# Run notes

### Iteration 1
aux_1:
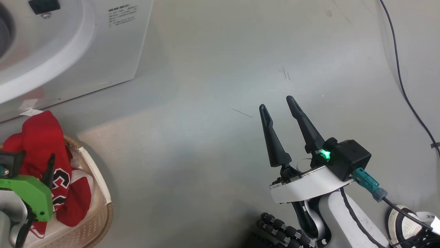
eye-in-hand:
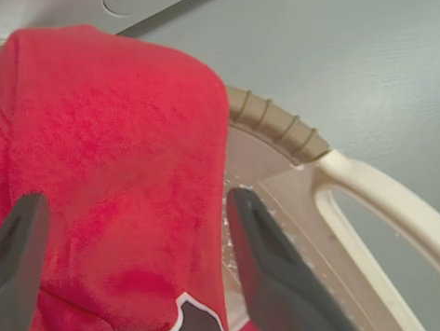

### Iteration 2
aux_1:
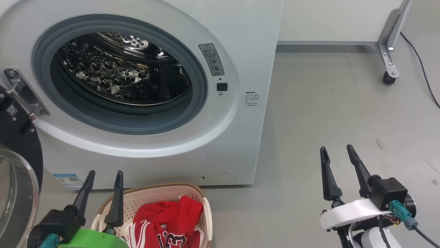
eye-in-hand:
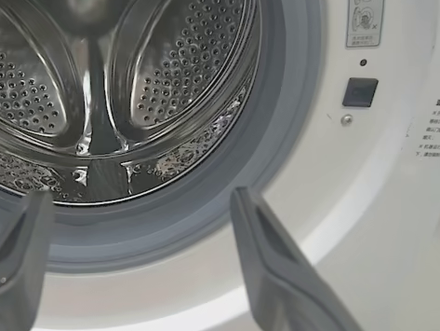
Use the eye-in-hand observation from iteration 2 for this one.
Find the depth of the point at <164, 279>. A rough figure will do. 16 in.
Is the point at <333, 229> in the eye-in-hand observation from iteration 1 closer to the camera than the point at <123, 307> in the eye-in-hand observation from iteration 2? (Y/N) Y.
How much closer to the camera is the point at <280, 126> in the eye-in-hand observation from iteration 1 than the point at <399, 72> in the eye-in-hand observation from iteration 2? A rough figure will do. 8 in.
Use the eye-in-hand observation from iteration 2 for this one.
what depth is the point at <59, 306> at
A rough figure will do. 15 in.
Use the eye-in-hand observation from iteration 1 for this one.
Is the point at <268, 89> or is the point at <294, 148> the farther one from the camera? The point at <268, 89>.
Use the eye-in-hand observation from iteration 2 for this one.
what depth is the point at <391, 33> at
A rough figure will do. 13 in.
